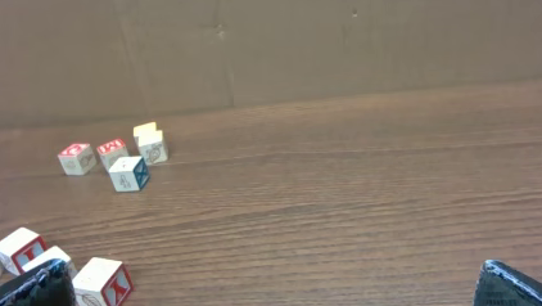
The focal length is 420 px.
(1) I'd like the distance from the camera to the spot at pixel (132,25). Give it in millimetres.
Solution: 606 mm.
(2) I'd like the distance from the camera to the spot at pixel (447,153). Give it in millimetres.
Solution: 445 mm.
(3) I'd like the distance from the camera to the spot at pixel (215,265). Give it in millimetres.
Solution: 361 mm.
